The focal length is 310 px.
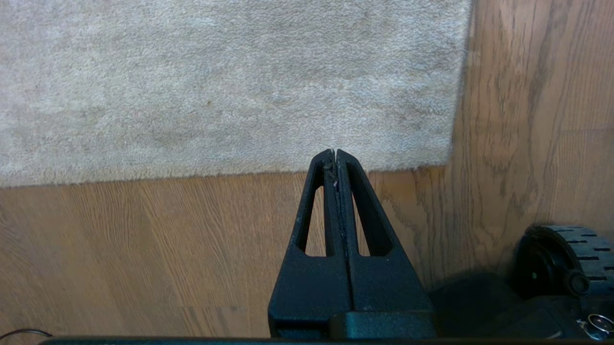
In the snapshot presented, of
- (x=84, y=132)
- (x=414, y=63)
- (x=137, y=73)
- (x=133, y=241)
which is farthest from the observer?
(x=133, y=241)

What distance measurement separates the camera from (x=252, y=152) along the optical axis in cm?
45.9

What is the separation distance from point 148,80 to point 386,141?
1.118 feet

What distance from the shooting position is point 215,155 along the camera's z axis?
46.5 centimetres

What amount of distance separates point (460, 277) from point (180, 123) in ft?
1.76

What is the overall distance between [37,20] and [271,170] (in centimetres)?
36.5

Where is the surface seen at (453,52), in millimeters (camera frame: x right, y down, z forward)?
(186, -159, 387)

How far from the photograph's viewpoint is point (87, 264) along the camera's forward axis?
60.0 centimetres

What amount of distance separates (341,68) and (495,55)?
199 millimetres

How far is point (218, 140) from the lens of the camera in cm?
45.5

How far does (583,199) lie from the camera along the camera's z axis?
0.47m

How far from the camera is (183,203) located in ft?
1.70

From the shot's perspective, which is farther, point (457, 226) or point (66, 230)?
point (66, 230)

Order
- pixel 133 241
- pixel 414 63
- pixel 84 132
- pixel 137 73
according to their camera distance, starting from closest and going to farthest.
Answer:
pixel 414 63 → pixel 137 73 → pixel 84 132 → pixel 133 241

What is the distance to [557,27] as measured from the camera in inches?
14.86

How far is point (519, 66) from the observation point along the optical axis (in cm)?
39.9

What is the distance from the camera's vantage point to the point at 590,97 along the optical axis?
409 millimetres

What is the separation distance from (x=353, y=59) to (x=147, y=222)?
0.44m

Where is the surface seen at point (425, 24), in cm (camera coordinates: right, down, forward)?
(14.6, -19.0, 37.6)

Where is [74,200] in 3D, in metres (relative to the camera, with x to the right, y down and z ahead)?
(-0.405, 0.038, 0.535)

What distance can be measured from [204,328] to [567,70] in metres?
0.76

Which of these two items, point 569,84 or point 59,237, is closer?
point 569,84

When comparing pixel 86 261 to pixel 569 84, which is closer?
pixel 569 84
